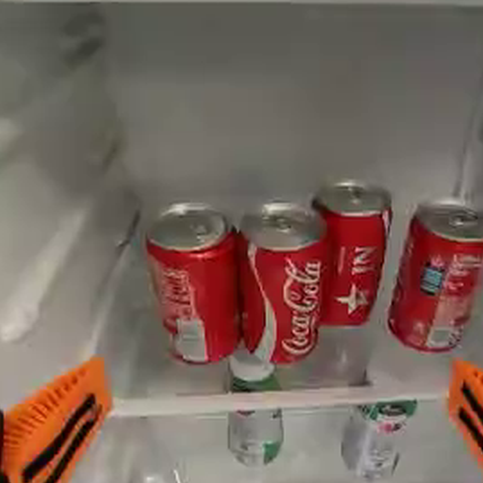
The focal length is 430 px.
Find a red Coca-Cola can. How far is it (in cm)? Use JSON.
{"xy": [284, 250], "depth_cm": 26.3}
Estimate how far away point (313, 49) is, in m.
0.40
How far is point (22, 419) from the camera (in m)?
0.13
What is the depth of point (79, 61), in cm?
32.2
